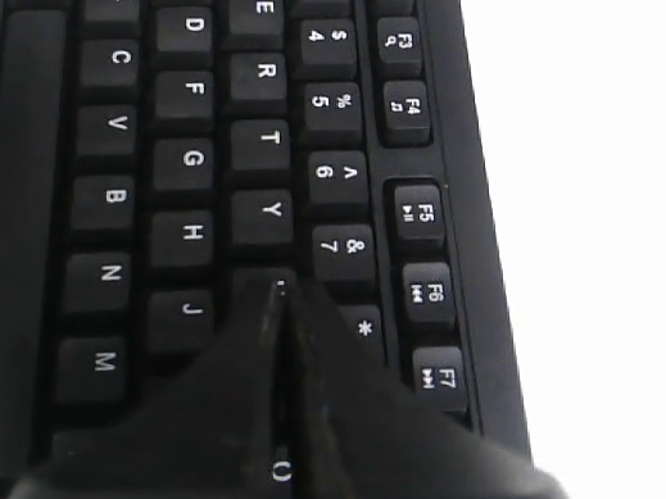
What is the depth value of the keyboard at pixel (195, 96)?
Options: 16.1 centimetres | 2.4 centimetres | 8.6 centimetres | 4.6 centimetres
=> 16.1 centimetres
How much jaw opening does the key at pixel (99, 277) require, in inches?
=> 0.6 inches
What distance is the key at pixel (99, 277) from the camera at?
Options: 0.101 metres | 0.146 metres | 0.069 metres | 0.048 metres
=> 0.146 metres
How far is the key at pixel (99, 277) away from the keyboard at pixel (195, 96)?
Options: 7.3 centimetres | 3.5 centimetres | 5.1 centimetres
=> 5.1 centimetres
